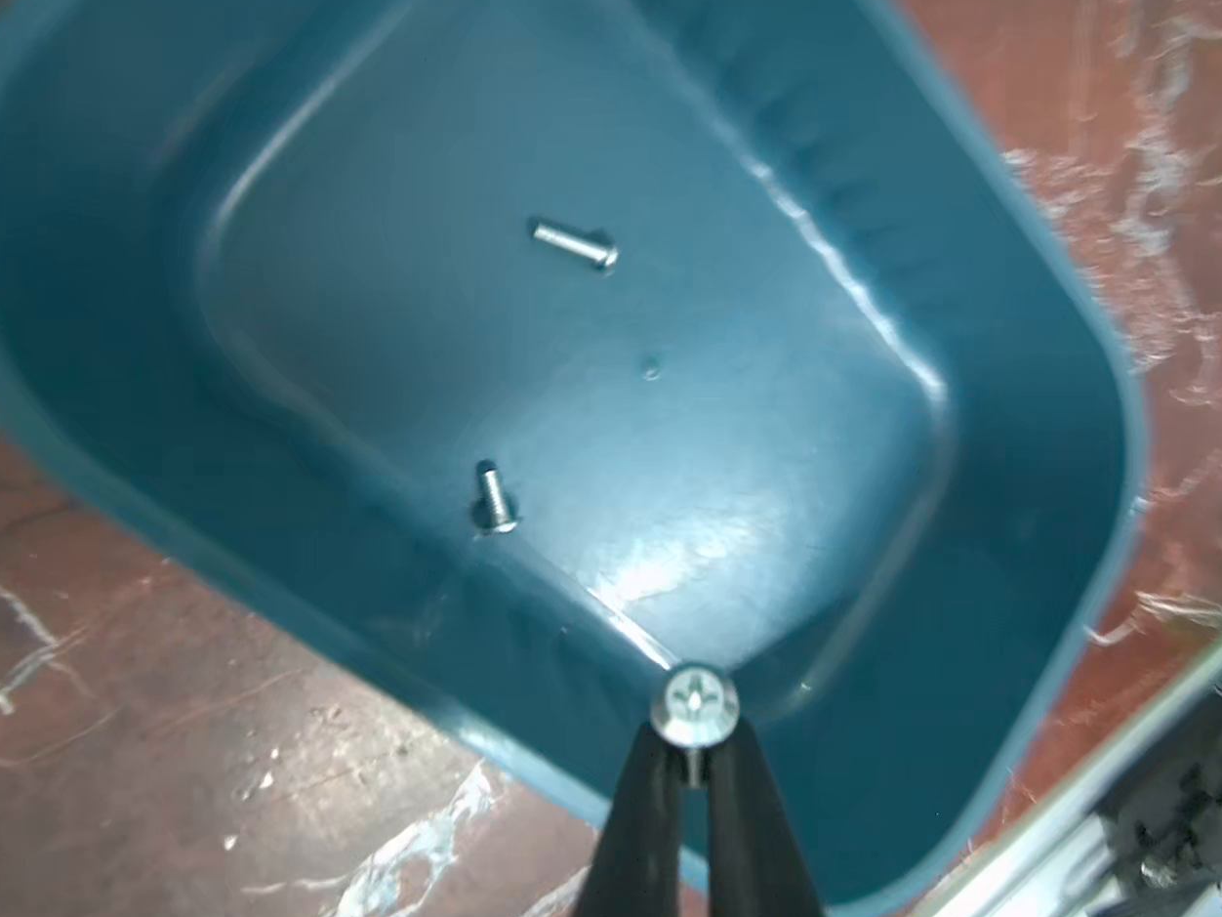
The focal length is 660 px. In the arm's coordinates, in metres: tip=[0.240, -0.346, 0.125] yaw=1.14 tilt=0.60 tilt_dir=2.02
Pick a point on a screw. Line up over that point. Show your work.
Screw: pixel (598, 249)
Going straight down, the gripper lands at: (550, 555)
Error right in the image ≈ 0.013 m
Error up in the image ≈ 0.082 m
Image right, in the arm's axes = (cos(yaw), sin(yaw)) = (cos(1.14), sin(1.14)) = (0.418, 0.909)
Image up, in the arm's axes = (-sin(yaw), cos(yaw)) = (-0.909, 0.418)
Move = error right * image right + error up * image up = 0.013 * (0.418, 0.909) + 0.082 * (-0.909, 0.418) = (-0.069, 0.046) m
Goal = tip + move = (0.240, -0.346) + (-0.069, 0.046) = (0.171, -0.300) m
Length of the move = sqrt((-0.069)^2 + 0.046^2) = 0.083 m
Lined up before the move (within 0.02 m)? 0.083 >= 0.02, so no
